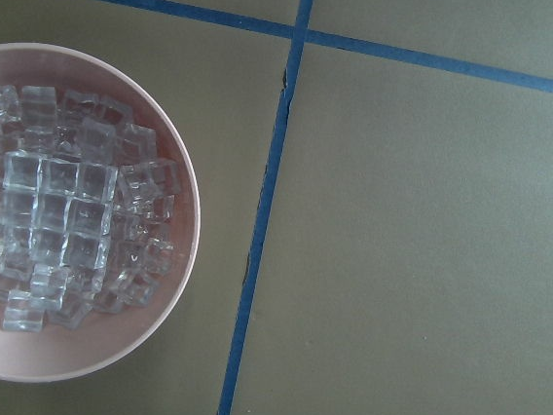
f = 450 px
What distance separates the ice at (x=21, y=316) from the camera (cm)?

31.2

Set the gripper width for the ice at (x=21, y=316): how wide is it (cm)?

2.6

